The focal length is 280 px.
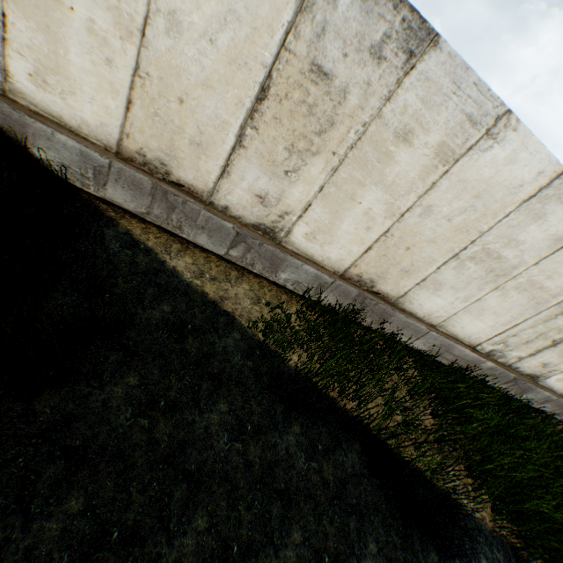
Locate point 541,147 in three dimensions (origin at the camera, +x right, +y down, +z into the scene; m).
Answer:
(3.13, -1.62, 3.39)

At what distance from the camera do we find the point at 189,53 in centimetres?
292

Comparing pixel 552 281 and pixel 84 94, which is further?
pixel 552 281

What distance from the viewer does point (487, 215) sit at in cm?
400

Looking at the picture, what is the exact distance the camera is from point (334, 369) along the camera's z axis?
4293 mm

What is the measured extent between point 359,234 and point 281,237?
3.87 ft

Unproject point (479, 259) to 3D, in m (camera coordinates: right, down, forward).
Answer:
(3.17, -0.36, 4.50)

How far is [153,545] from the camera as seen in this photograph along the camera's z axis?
219cm

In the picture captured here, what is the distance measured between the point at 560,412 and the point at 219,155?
10769 mm

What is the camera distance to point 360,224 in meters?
4.17

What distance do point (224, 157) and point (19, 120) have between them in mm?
2435

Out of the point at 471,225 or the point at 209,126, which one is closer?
the point at 209,126

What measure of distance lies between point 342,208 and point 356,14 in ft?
6.61

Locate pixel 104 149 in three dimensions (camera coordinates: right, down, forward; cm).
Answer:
(-226, -168, 359)

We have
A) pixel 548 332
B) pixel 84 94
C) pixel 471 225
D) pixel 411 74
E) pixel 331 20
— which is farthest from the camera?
pixel 548 332

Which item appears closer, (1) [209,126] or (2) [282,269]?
(1) [209,126]

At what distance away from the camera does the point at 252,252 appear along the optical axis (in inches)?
178

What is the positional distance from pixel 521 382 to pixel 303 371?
6.15 metres

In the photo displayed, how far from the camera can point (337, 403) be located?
12.9 ft

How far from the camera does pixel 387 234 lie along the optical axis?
4.26 m

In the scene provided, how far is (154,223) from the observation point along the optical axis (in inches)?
166

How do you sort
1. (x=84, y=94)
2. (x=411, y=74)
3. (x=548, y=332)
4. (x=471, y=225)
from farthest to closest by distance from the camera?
(x=548, y=332) → (x=471, y=225) → (x=84, y=94) → (x=411, y=74)

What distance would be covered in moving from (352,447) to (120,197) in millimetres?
4699
